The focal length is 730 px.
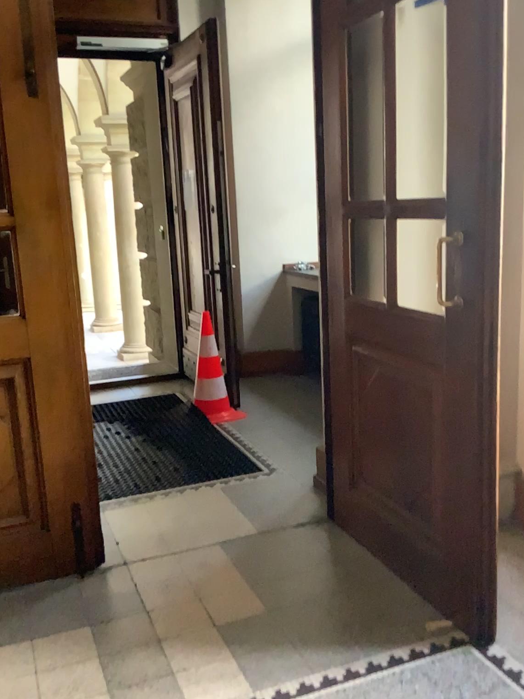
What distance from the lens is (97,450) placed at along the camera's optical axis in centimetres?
449

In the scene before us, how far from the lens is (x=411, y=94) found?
291 cm

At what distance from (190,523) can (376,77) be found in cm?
212

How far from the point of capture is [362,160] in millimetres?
2908

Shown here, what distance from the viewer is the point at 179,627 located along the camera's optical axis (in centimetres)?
257

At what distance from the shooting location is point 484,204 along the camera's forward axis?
84.8 inches

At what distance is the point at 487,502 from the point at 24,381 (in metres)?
1.73

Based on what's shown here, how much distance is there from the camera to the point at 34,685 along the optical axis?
7.53 feet

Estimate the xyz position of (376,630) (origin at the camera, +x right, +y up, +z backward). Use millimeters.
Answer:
(390, -952, -2473)

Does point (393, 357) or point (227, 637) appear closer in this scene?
point (227, 637)

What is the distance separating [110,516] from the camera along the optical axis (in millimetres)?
3551

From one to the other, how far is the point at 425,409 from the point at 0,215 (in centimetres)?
168

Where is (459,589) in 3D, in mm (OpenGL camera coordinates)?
(676, -818, -2484)

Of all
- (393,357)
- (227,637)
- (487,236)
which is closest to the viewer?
(487,236)

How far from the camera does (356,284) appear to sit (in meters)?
3.04

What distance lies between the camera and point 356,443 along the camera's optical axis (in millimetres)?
3125

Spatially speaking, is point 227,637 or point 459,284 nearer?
point 459,284

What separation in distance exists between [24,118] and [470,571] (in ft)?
7.24

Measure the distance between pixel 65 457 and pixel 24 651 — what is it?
2.39 feet

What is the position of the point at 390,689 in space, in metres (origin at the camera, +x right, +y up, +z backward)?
(0.39, -1.02, -2.19)

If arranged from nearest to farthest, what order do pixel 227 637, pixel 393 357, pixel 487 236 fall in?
1. pixel 487 236
2. pixel 227 637
3. pixel 393 357

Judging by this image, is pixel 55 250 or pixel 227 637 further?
pixel 55 250

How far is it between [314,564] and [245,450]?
150cm
